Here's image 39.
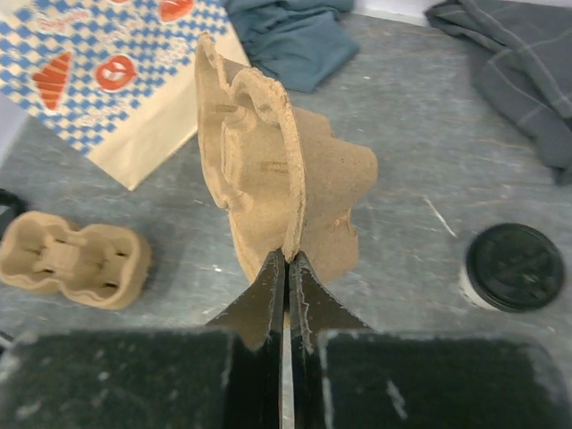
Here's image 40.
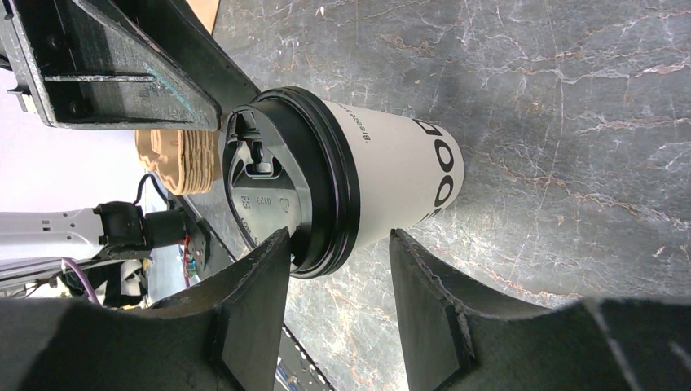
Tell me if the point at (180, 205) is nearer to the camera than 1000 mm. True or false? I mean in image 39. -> true
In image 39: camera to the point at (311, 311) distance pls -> It's 87 mm away.
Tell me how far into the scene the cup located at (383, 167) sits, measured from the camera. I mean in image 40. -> That's 148 mm.
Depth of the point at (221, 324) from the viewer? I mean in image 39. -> About 80 mm from the camera.
